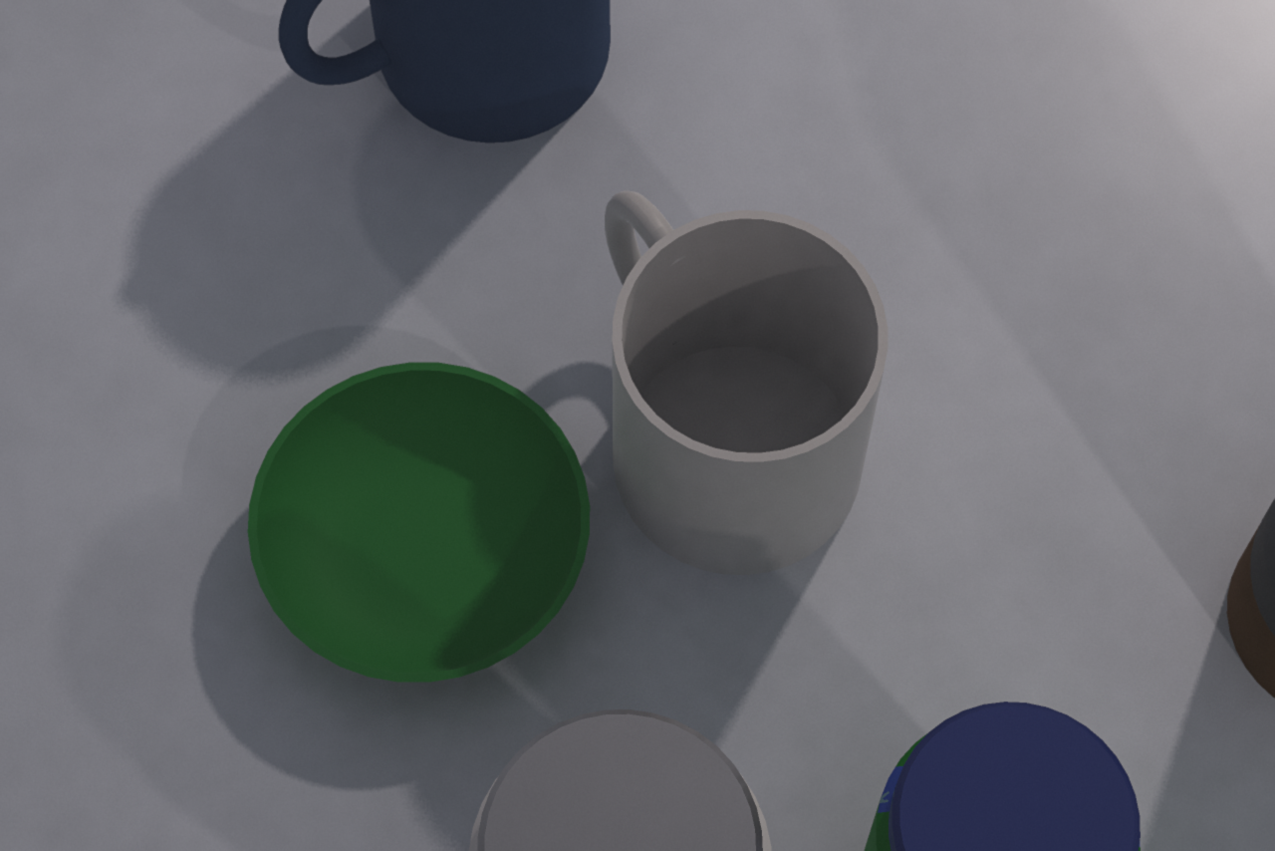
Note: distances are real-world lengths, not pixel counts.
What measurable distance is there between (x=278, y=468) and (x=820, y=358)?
188mm

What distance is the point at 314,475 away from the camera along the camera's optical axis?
0.98 metres

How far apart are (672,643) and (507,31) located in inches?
8.39

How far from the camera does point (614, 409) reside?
3.097 feet

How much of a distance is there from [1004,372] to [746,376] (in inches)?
3.56

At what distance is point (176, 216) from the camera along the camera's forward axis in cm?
103.4

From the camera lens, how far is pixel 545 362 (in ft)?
3.32

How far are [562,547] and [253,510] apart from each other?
0.10 metres

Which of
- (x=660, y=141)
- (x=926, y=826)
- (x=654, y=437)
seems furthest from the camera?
(x=660, y=141)

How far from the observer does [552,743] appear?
809 millimetres

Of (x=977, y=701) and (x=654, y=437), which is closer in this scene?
(x=654, y=437)

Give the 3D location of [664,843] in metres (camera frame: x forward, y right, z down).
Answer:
(0.798, 0.008, 0.115)

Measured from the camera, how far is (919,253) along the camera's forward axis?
1.03 meters

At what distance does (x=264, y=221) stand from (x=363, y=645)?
168 millimetres

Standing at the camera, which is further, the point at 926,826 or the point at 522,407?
the point at 522,407

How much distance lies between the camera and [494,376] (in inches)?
39.80

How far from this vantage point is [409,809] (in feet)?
3.12

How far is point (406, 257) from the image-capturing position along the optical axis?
1028 millimetres

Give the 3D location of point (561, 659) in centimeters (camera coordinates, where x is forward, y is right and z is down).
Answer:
(97.2, -2.6, 7.8)

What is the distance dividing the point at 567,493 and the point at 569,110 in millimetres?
154

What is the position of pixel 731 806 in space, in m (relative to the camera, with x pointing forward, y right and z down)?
(0.802, 0.026, 0.105)

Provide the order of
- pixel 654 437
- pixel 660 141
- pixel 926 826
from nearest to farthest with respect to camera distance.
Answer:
1. pixel 926 826
2. pixel 654 437
3. pixel 660 141

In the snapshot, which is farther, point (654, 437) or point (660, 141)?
point (660, 141)
